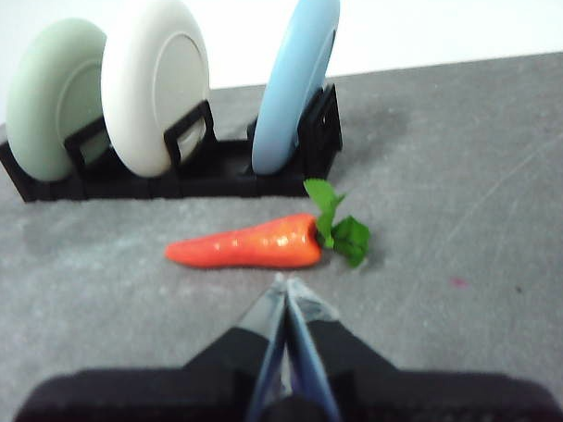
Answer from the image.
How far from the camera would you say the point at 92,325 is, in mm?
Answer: I'd estimate 327 millimetres.
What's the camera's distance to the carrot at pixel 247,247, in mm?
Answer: Somewhere near 331 millimetres.
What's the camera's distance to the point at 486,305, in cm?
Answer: 26.9 centimetres, roughly.
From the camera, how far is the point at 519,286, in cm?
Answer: The camera is 27.6 centimetres from the point at 519,286.
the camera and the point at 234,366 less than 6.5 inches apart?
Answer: yes
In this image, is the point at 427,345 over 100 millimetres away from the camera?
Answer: yes
